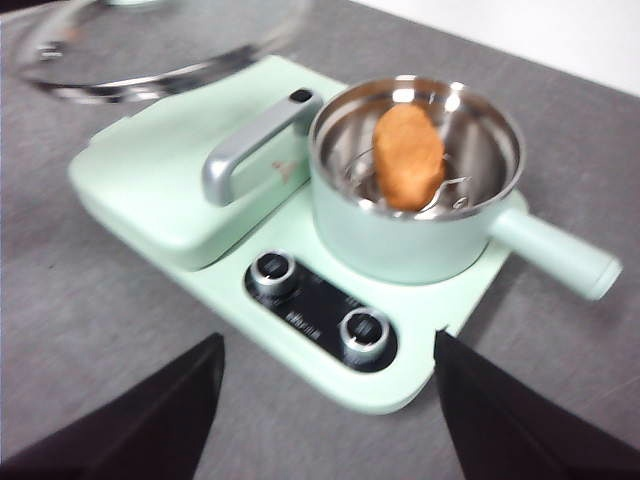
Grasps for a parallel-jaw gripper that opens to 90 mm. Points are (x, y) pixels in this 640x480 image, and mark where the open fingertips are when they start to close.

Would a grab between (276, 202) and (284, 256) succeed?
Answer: No

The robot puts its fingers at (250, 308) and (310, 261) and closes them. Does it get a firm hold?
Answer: No

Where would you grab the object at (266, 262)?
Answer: [[245, 252], [308, 304]]

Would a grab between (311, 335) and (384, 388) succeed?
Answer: No

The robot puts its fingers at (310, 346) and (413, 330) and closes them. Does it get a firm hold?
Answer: Yes

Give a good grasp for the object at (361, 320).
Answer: [[325, 331], [401, 346]]

